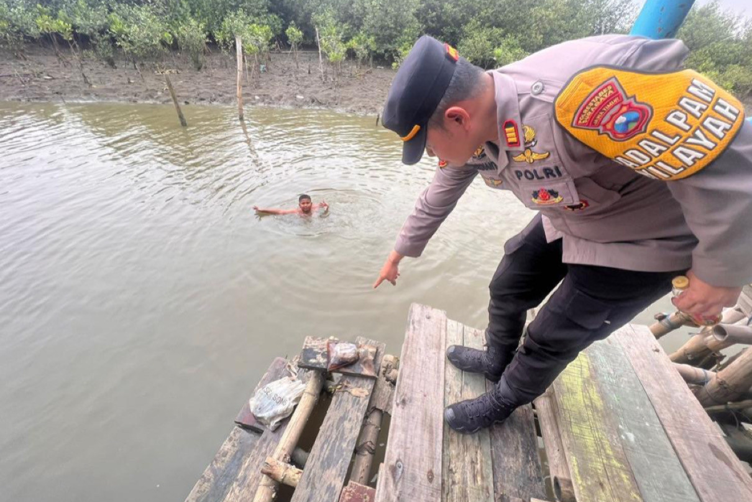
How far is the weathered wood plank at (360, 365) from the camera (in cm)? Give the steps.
Opposite edges: (330, 371), (377, 371)
Physical size ≈ 32.9 cm
Size in the image = 377 - 330 = 47 px
Focal length ≈ 340 px
Depth = focal length × physical size / size in the image = 340 × 32.9 / 47 = 238.0 cm
